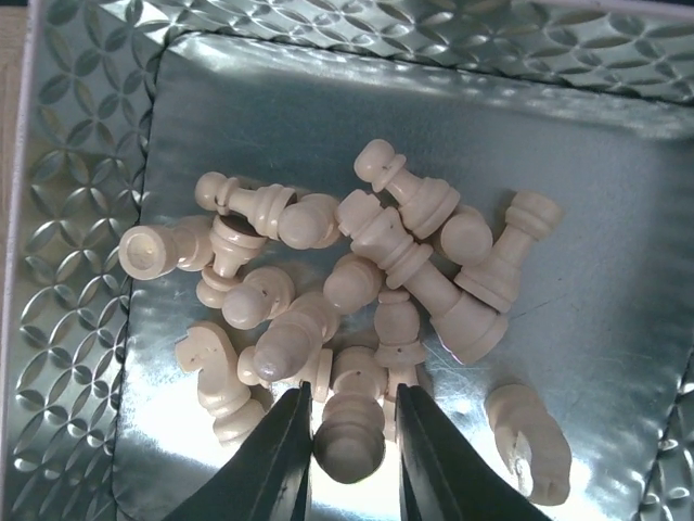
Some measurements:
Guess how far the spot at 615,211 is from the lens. 0.116 m.
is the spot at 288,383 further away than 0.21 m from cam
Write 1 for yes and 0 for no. 0
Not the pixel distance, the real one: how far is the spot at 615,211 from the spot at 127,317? 0.154 m.
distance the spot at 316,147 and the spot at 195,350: 0.070 m.
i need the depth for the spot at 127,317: 0.142 m.
